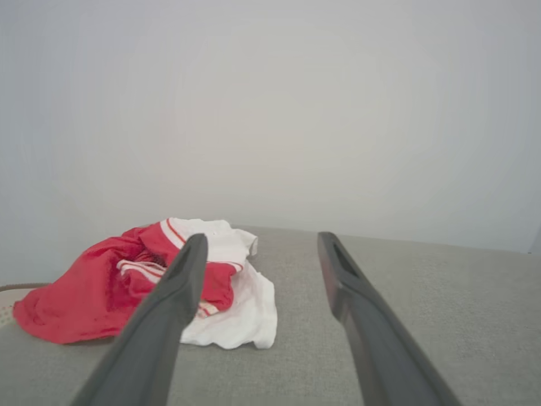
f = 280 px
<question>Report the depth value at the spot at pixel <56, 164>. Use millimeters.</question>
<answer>It's 663 mm away.</answer>
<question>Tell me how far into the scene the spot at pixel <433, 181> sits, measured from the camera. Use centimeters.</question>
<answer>66.1 cm or so.</answer>
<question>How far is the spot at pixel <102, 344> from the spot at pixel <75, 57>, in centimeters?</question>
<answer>I'd say 58.5 cm.</answer>
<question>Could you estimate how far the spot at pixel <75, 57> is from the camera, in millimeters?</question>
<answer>Roughly 558 mm from the viewpoint.</answer>
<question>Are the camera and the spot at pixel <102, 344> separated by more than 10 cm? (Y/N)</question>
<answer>Y</answer>
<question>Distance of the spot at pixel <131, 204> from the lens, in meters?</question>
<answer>Its depth is about 0.704 m.</answer>
